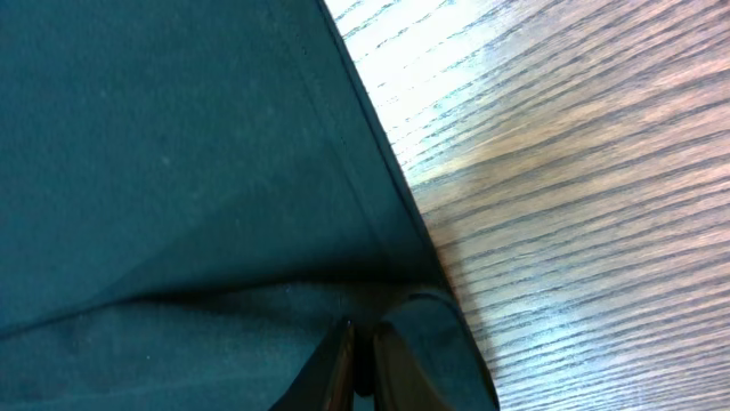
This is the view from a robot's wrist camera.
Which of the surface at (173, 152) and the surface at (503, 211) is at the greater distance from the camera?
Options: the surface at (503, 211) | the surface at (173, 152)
the surface at (173, 152)
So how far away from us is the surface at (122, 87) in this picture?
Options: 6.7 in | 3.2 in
6.7 in
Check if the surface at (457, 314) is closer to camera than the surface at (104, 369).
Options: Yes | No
Yes
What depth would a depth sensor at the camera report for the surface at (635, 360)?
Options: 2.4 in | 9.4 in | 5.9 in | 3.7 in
5.9 in
